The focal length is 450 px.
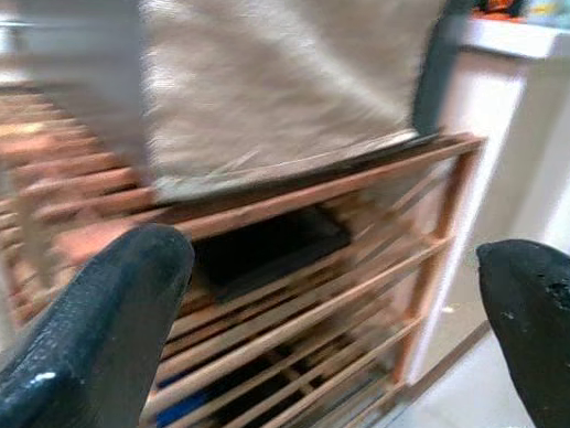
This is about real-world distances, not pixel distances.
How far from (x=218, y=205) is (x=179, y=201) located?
0.039 metres

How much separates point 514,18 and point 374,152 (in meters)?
0.426

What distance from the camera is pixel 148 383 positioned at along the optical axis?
0.087 metres

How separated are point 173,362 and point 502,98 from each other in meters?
0.564

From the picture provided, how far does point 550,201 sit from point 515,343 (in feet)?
3.416

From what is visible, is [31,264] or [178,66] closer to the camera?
[178,66]

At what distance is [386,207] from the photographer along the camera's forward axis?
2.719ft

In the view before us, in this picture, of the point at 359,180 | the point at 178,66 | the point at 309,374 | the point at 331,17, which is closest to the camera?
the point at 178,66

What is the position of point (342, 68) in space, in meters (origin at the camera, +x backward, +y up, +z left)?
(-0.410, 0.135, -0.053)

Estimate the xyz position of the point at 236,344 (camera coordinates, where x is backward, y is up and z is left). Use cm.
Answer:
(-52.6, -15.3, 5.7)

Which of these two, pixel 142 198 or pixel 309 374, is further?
pixel 309 374

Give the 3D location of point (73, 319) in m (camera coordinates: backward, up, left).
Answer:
(-0.062, -0.015, 0.029)

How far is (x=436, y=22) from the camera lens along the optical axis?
48.1 cm

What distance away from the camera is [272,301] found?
1.950 ft

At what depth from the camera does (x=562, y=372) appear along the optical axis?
7.2 cm

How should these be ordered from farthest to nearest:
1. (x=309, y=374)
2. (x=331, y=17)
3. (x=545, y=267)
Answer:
(x=309, y=374) → (x=331, y=17) → (x=545, y=267)

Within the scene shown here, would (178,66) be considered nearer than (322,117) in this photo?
Yes

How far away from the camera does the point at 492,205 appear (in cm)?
75.6

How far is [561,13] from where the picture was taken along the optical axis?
2.864ft

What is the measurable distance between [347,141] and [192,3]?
0.214 meters

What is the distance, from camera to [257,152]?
383mm

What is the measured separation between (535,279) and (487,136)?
656 mm

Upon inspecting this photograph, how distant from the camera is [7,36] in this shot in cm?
62.8
